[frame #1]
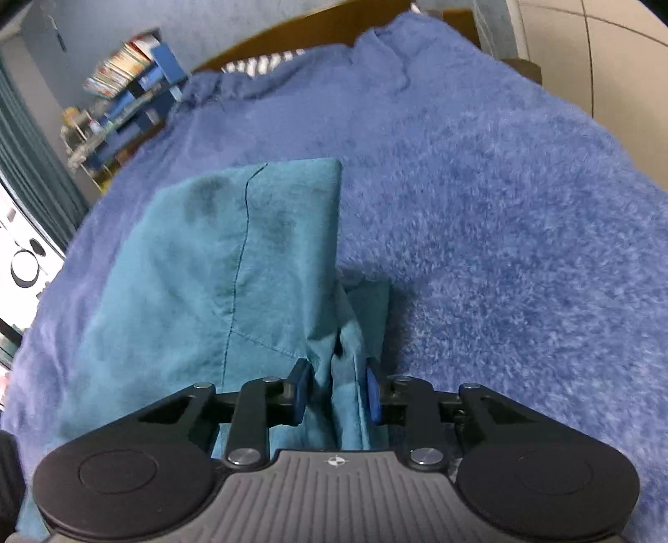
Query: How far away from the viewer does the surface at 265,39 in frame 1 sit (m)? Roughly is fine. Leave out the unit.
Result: 1.5
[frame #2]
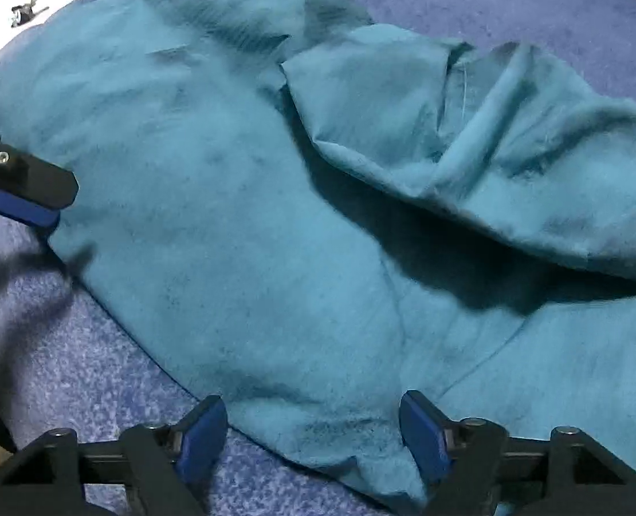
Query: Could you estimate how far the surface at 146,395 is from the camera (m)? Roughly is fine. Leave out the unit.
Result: 0.2
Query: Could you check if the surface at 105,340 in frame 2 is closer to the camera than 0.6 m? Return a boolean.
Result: true
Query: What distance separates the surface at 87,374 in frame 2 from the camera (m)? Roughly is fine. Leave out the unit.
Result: 0.2
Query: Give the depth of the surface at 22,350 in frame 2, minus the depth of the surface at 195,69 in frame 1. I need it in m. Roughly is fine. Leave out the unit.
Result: -1.5
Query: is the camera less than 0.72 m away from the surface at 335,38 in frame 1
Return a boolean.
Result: false
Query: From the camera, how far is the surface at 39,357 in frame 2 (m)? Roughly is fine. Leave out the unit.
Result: 0.2
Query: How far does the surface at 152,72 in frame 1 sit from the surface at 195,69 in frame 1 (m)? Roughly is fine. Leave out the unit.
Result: 0.4
